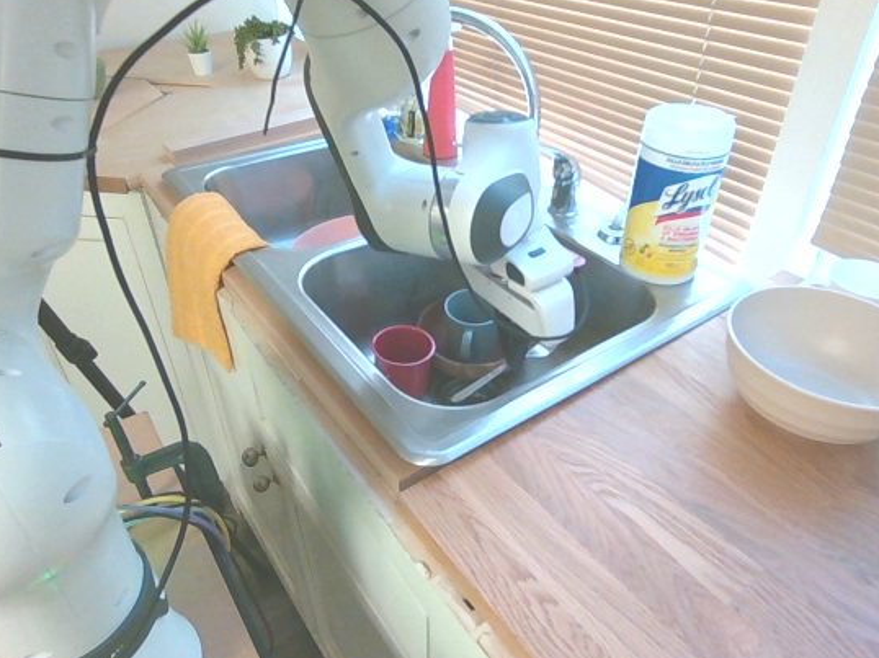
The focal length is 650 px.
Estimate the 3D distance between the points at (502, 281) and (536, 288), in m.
0.084
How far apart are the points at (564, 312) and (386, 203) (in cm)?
23.7
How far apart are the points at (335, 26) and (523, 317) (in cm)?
42.8
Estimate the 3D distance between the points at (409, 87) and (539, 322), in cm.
34.0
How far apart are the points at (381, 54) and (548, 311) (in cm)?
36.1
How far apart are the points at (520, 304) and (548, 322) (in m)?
0.053
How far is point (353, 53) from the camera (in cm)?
44.6
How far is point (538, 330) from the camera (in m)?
0.750
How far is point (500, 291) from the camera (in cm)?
79.6
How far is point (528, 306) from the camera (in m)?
0.749
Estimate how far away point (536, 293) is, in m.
0.712
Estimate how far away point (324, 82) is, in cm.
50.4
